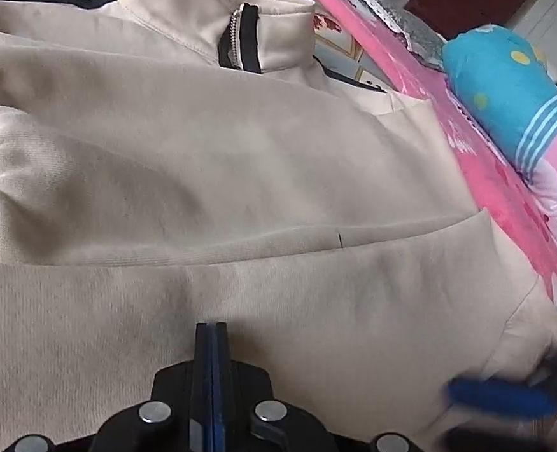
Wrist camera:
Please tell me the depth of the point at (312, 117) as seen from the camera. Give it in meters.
0.270

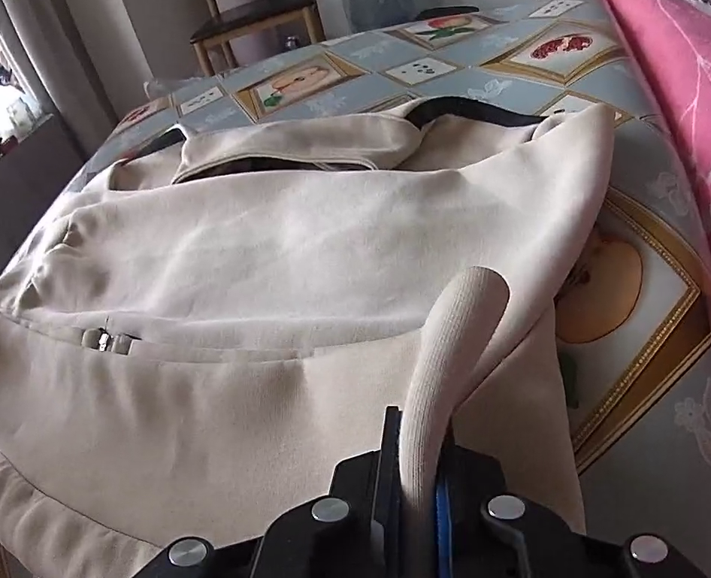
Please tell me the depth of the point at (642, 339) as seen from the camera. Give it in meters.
0.163

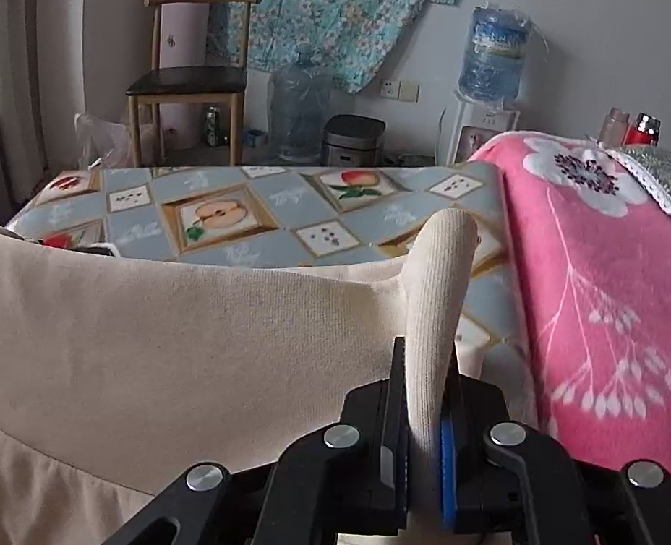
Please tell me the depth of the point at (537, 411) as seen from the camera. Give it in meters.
0.328

